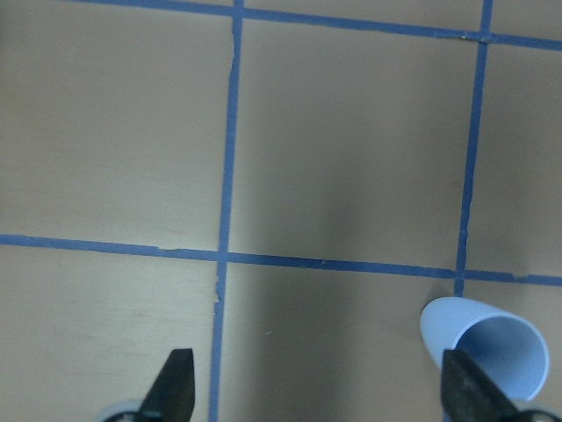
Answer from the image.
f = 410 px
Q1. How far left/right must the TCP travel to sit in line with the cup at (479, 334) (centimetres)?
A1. right by 18.0

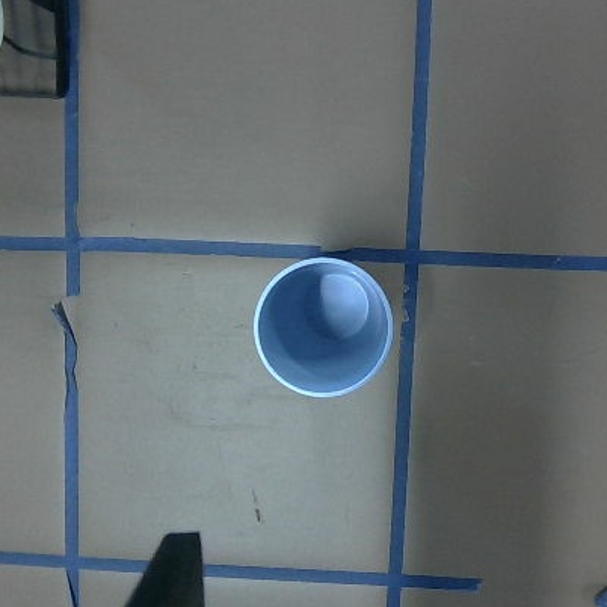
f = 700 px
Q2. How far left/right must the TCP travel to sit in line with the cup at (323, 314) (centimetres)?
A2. left by 3.8

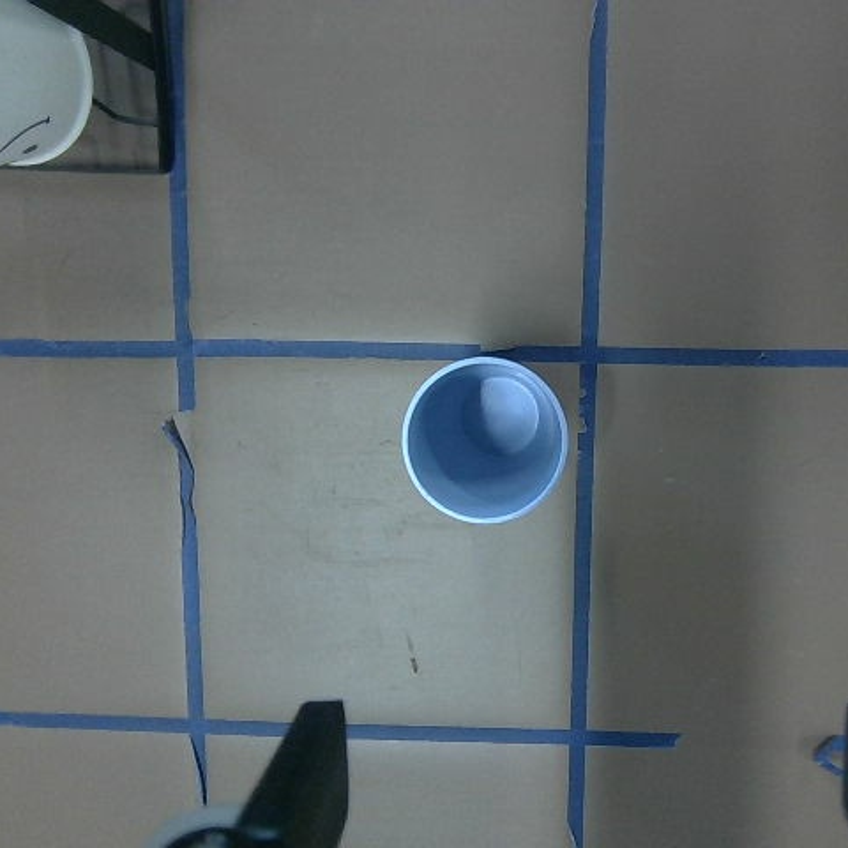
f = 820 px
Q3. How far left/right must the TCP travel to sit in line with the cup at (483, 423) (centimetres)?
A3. left by 4.1

